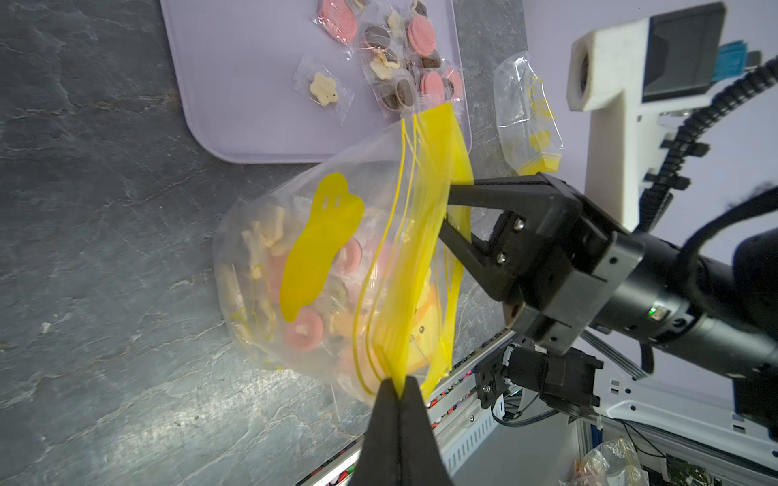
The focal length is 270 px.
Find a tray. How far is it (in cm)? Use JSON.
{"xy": [236, 84], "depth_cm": 24.1}
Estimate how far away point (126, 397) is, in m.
0.193
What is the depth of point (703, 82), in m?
0.107
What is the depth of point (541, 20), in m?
0.650
